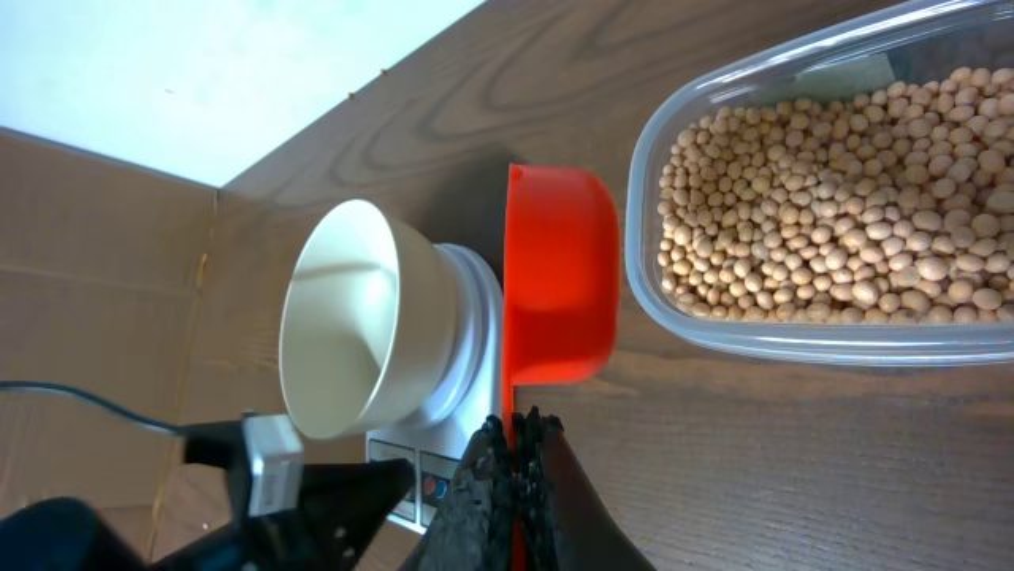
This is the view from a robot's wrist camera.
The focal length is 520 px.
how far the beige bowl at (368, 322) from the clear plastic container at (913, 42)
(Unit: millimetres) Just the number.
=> 381
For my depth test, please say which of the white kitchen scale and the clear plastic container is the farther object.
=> white kitchen scale
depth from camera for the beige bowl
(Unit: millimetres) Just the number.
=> 435
